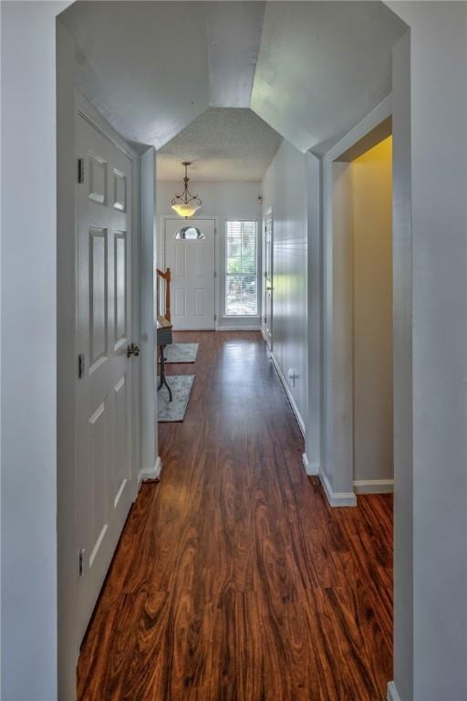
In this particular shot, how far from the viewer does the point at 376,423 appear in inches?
103

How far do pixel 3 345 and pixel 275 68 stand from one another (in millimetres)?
1764

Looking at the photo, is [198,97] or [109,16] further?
[198,97]

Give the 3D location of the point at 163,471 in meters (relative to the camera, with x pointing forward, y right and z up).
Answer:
(2.96, -0.45, -0.78)

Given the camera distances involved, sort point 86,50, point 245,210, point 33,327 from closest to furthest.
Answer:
point 33,327 → point 86,50 → point 245,210

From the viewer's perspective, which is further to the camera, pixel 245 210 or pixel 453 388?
pixel 245 210

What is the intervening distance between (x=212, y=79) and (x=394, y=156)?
4.69 ft

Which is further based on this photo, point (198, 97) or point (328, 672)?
point (198, 97)

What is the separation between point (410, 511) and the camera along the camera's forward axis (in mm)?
1236

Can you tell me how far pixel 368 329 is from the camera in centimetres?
257

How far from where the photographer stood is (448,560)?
1210 millimetres

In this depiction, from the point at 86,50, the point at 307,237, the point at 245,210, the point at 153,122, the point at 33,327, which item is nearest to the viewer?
the point at 33,327

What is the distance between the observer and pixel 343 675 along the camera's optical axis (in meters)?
1.43

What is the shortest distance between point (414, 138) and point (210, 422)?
117 inches

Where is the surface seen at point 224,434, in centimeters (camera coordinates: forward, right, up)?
(358, -7, -65)

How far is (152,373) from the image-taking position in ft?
8.91

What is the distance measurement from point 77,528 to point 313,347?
1718mm

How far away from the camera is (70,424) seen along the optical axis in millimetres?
1286

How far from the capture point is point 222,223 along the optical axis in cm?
846

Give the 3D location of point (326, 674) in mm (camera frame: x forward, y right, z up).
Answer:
(1438, 289, -1011)

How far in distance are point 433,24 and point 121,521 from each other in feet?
7.31

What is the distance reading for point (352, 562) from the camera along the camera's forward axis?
2.02 meters

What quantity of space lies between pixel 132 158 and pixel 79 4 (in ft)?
4.03
